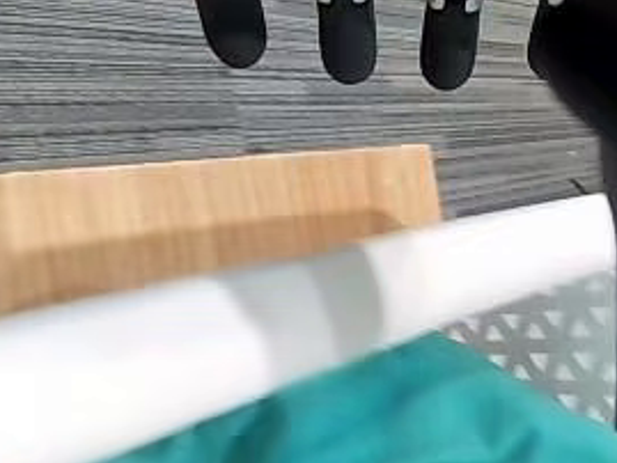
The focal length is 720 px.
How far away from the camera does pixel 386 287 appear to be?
144 mm

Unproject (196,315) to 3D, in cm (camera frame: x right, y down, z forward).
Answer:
(-1.9, 1.5, 13.3)

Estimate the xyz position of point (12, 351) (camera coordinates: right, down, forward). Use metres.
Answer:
(-0.045, 0.019, 0.124)

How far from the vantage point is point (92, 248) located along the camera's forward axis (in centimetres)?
15.9

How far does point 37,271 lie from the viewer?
0.153m

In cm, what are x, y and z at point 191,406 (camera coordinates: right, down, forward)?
(-2.0, 3.2, 13.8)

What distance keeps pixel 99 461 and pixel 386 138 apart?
66.9 centimetres

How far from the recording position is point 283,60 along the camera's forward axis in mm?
702

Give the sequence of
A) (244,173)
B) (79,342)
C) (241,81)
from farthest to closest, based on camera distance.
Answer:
1. (241,81)
2. (244,173)
3. (79,342)

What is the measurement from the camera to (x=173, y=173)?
0.572ft

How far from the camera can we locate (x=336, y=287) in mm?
138

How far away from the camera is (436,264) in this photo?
158 millimetres

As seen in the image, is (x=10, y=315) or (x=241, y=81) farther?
(x=241, y=81)

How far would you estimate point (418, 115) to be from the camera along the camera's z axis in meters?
0.808

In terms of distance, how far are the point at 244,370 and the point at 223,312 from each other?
1.2 cm

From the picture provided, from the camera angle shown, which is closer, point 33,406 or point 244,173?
point 33,406

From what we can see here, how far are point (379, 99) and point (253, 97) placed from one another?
0.159 m

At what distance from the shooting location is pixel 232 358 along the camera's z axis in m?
0.137

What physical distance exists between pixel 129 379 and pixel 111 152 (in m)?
0.492

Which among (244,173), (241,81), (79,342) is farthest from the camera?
(241,81)
